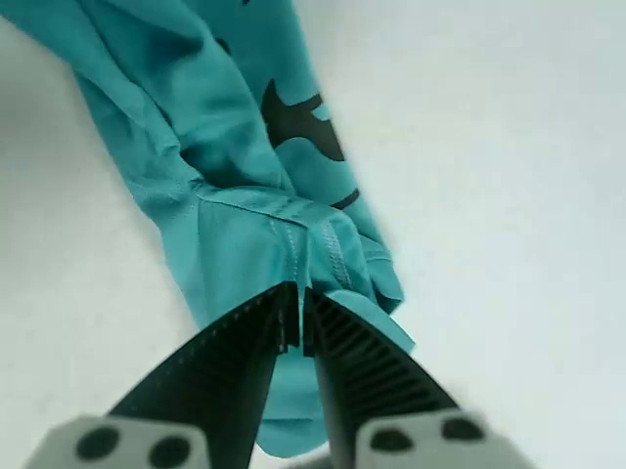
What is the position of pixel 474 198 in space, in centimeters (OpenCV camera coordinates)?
(8.1, -1.9, 23.6)

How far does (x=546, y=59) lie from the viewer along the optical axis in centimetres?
22.4

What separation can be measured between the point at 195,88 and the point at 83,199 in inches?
2.76

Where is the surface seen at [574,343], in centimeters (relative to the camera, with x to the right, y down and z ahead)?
(16.0, 6.9, 28.1)

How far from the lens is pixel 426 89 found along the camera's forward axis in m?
0.213

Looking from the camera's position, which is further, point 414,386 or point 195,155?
point 195,155

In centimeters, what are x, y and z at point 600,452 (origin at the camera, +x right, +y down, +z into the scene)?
(19.8, 15.6, 31.4)

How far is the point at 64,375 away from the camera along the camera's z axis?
0.682ft

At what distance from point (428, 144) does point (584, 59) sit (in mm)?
94

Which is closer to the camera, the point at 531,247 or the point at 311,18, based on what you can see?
the point at 311,18

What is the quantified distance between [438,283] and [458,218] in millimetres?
38

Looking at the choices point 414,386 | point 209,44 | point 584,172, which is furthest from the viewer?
point 584,172

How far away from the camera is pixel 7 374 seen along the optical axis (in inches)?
7.94

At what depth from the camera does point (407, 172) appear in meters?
0.223

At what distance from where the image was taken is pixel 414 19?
0.202 m

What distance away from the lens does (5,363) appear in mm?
200

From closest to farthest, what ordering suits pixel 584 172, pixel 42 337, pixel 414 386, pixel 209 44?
1. pixel 414 386
2. pixel 209 44
3. pixel 42 337
4. pixel 584 172

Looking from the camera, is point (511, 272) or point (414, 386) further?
point (511, 272)

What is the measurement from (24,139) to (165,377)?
0.142m

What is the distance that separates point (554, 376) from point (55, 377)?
285 millimetres

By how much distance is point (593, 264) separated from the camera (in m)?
0.268

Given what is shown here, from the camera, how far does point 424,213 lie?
0.232 m

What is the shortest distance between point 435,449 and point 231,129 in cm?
14.6
